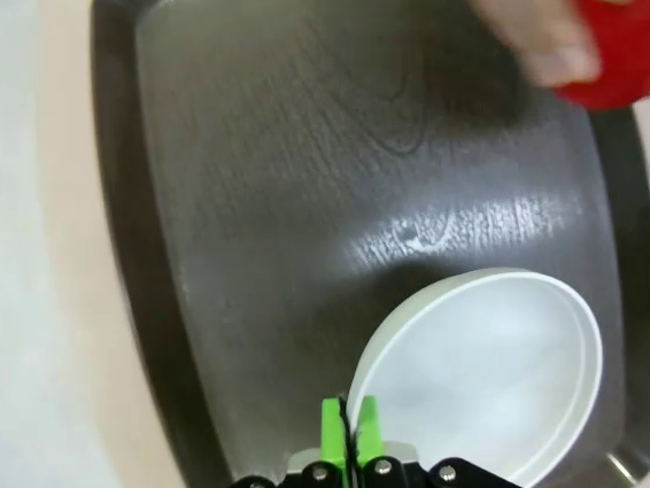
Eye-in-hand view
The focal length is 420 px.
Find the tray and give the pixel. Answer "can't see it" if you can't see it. x=288, y=188
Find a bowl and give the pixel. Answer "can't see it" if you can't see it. x=484, y=371
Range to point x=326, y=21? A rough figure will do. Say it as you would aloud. Two hundred sixteen millimetres
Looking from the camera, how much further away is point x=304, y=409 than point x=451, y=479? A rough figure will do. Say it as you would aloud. One hundred thirty-five millimetres
